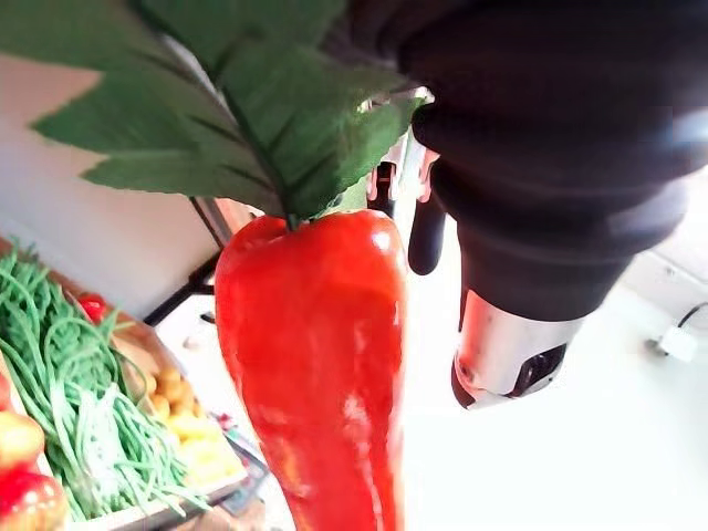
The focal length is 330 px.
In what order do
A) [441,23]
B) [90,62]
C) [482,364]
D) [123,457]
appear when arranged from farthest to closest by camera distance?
[123,457], [482,364], [90,62], [441,23]

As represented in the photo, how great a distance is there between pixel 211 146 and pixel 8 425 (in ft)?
1.499

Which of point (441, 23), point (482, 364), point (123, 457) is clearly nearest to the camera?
point (441, 23)

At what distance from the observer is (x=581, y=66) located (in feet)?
0.247

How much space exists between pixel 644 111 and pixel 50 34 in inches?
5.71

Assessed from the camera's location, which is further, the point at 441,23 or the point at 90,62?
the point at 90,62

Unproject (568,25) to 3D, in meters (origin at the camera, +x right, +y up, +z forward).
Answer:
(0.040, 0.048, 0.065)

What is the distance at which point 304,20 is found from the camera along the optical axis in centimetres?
6.3

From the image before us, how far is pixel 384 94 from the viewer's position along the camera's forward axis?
9.6 centimetres

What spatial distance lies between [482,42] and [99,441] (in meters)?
0.618

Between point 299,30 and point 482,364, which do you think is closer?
point 299,30

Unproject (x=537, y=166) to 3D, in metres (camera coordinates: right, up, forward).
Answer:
(0.050, 0.031, 0.097)

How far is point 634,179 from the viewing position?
0.310 feet

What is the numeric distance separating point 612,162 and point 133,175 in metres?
0.145

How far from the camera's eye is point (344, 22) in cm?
6.5

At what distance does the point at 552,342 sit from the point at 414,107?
0.104 meters

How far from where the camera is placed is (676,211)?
0.114 meters

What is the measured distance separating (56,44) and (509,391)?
0.670 feet

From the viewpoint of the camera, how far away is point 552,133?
0.294 feet

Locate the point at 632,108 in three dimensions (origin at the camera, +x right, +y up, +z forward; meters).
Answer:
(0.064, 0.040, 0.080)

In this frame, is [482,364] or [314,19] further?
[482,364]

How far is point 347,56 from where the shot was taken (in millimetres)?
71

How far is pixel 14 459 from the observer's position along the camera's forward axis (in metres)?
0.333
